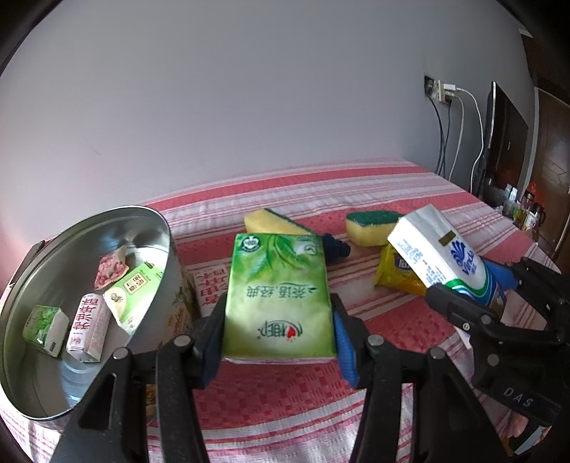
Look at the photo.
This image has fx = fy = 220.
The spot at x=320, y=220 from the green tissue pack at x=278, y=292, distance? about 19.2 centimetres
How much more remote from the camera is the spot at x=360, y=102 than the green tissue pack at x=278, y=292? about 29.7 centimetres
Give me the range from the camera to the spot at x=184, y=76. about 27.8 centimetres
how far between the spot at x=150, y=123 and the spot at x=302, y=384 about 44.5 centimetres
Tell me the distance from the viewpoint to the spot at x=150, y=123. about 30.9 centimetres
Estimate depth: the spot at x=320, y=220. about 28.1 centimetres
